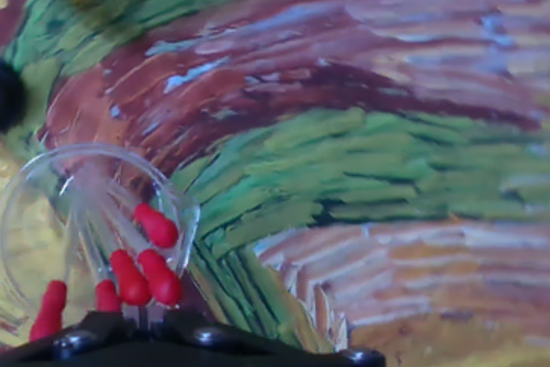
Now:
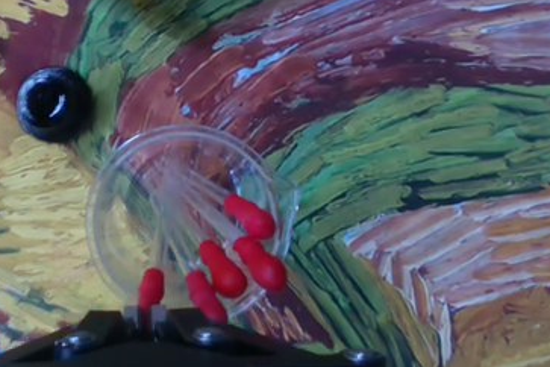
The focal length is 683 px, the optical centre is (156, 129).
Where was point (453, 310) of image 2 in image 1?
[351, 326]
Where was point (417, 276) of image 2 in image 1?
[320, 291]
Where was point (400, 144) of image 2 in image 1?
[317, 163]
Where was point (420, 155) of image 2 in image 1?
[334, 175]
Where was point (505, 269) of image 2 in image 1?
[403, 292]
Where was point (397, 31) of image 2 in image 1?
[324, 53]
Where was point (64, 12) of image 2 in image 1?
[3, 5]
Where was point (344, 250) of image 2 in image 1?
[254, 260]
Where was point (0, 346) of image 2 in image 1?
out of view
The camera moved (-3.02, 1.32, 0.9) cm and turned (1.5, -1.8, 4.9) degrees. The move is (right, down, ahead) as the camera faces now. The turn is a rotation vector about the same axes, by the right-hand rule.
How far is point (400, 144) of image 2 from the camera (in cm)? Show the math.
Same point in image 1: (317, 163)
Lens distortion: small
With the camera's turn undone = (317, 163) rotated by (-1.5, 1.8, -4.9) degrees = (343, 166)
Disparity in x = 343 - 400 = -57 px
Pixels from centre = 343 - 156 = 187 px
Depth = (focal length * move right - pixels from centre * move ahead) / disparity = (683 * (-3.02) - 187 * 0.9) / (-57) = (-2062.66 - 168.3) / (-57) = -2230.96 / (-57) = 39.1 cm
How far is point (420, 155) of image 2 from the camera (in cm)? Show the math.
Same point in image 1: (334, 175)
Lens distortion: small
With the camera's turn undone = (334, 175) rotated by (-1.5, 1.8, -4.9) degrees = (362, 177)
Disparity in x = 362 - 420 = -58 px
Pixels from centre = 362 - 156 = 206 px
Depth = (focal length * move right - pixels from centre * move ahead) / disparity = (683 * (-3.02) - 206 * 0.9) / (-58) = (-2062.66 - 185.4) / (-58) = -2248.06 / (-58) = 38.8 cm
